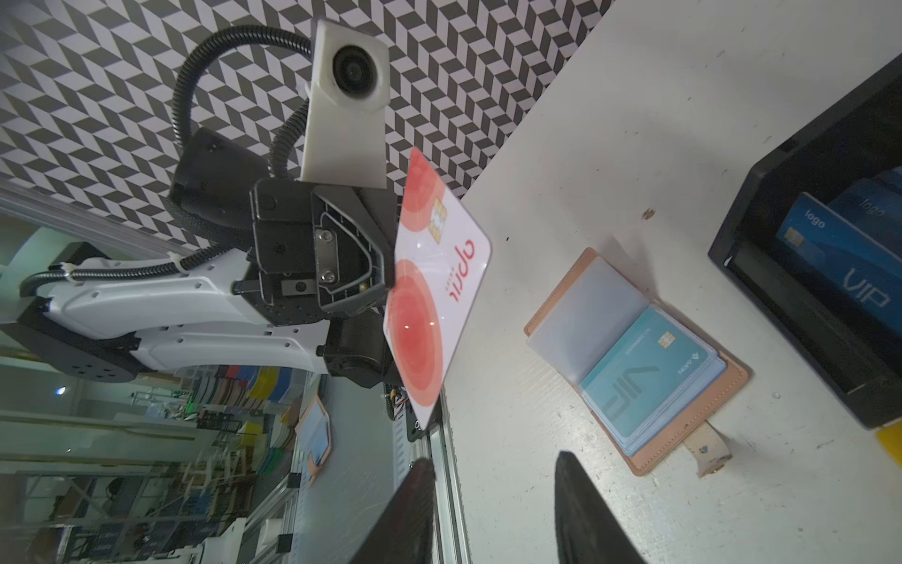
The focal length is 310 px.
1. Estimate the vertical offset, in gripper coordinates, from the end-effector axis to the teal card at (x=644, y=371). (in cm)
7.4 cm down.
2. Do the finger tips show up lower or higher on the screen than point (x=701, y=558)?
Higher.
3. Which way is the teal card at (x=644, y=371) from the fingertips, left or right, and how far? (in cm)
13.7 cm to the right.
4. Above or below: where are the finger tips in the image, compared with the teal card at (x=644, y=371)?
Below.
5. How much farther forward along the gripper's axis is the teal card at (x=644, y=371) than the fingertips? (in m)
Roughly 0.135 m.
